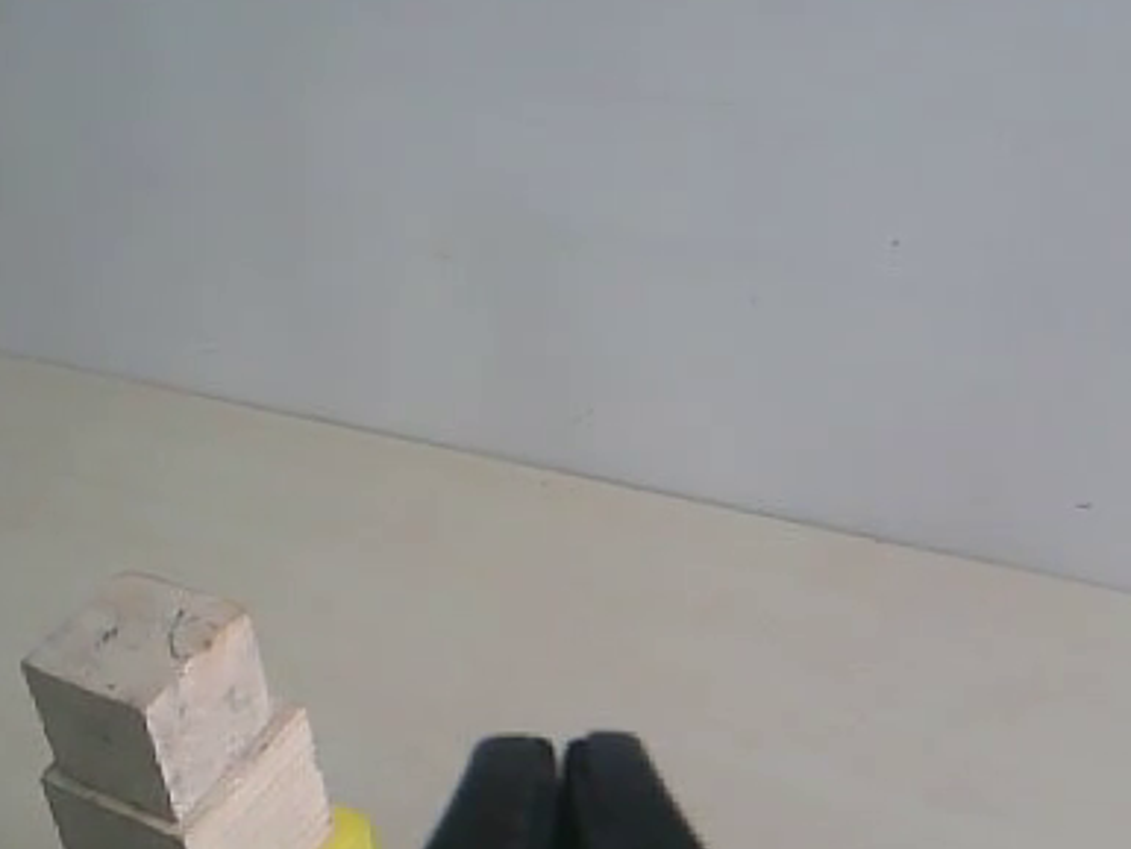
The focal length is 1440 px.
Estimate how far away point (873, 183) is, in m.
0.630
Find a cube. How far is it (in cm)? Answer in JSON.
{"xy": [151, 700], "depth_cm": 33.6}
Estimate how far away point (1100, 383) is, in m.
0.633
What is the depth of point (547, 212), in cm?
71.6
